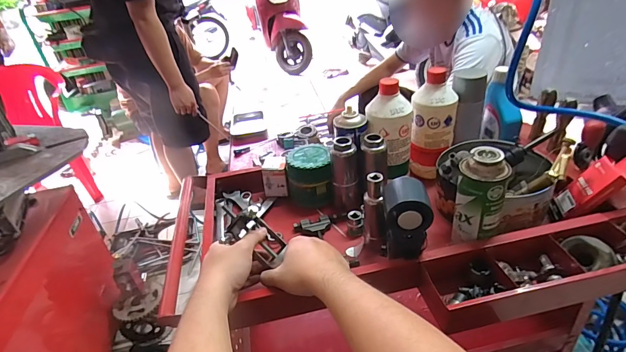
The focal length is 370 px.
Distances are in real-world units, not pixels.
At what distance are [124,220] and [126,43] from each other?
3.182 feet

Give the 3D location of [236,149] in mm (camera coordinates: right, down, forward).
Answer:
(-457, -159, 2209)

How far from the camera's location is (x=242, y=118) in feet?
8.305

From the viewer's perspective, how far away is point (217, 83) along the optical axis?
2.546 meters

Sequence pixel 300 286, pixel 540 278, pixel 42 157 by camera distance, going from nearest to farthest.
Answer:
pixel 300 286 → pixel 540 278 → pixel 42 157

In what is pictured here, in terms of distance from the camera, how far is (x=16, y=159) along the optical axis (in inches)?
40.92

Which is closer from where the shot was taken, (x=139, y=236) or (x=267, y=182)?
(x=267, y=182)

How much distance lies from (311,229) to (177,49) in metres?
1.198

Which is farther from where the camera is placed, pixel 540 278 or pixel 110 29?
pixel 110 29

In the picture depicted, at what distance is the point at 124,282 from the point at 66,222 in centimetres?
27.6

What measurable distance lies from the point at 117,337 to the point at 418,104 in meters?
1.286

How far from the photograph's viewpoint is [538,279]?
0.529 metres

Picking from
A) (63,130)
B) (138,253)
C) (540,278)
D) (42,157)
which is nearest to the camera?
(540,278)

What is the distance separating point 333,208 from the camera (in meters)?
0.740

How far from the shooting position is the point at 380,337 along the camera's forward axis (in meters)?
0.322

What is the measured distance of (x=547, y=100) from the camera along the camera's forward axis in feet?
2.474

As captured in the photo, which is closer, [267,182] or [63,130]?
[267,182]

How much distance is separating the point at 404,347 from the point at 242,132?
2211 millimetres

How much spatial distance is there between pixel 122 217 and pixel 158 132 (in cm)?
59.2

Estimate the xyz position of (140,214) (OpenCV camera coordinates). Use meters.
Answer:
(-0.938, 0.207, 1.996)

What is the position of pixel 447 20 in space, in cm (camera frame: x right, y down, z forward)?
(52.9, -60.9, 144.2)

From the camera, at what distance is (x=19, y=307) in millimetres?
898

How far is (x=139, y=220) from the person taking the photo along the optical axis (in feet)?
6.200
